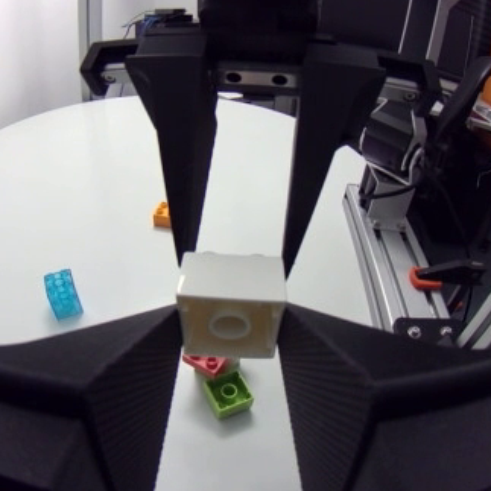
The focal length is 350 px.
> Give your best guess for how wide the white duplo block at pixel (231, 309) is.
The white duplo block at pixel (231, 309): about 3.0 cm.
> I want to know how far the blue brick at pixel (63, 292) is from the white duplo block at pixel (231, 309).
It comes to 27.7 cm.
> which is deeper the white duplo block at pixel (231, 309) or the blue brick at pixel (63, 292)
Looks like the blue brick.
